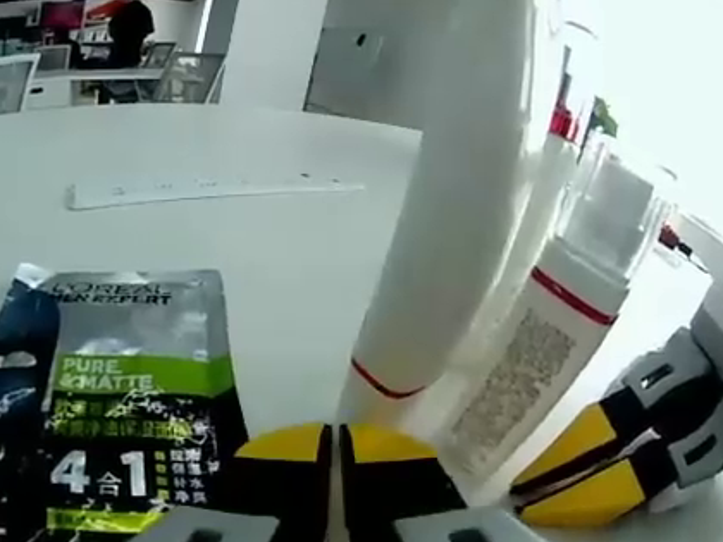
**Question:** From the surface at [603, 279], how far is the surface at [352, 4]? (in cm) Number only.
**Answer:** 374.7

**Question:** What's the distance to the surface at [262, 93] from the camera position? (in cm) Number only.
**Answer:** 243.8

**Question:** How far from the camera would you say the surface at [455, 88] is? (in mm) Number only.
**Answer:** 66

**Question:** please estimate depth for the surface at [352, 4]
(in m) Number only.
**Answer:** 2.808

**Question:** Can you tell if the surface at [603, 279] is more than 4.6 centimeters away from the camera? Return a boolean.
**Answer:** True

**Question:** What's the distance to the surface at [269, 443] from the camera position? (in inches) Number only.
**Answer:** 3.6

